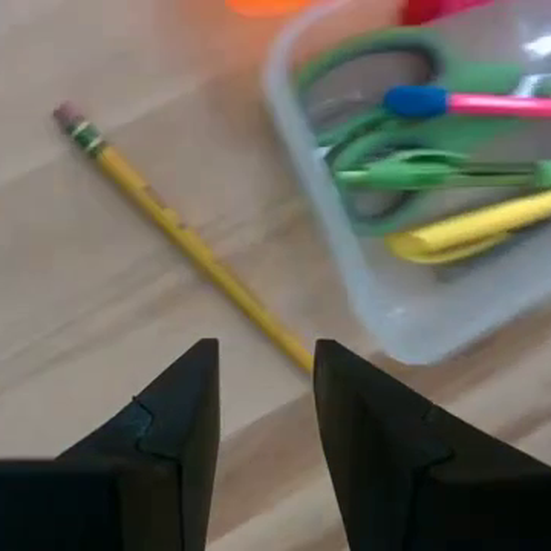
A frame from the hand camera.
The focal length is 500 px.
> How far to the side of the end effector does the pink pen at (545, 106) lie (cm)? Return JSON. Count right as positive.
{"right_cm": 11.7}
> What planar nudge makes the fingers point straight at the green pen at (455, 173) (cm)? Return JSON. Positive means right and up.
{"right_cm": 8.0, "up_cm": 2.8}
> Please estimate the fingertips' distance from the yellow pen at (539, 207). Use cm. Return JSON.
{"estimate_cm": 16.4}
> Distance the end effector must still advance to draw even with the green pen at (455, 173) (cm)? Return JSON.
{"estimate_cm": 10.3}
> Is the wooden pencil at (181, 238) positioned to the left or right of the gripper in this frame? Return JSON.
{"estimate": "left"}
> Measured only along the gripper's pointing direction, how far away from the fingertips is the pink pen at (545, 106) (cm)? Return JSON.
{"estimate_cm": 11.2}
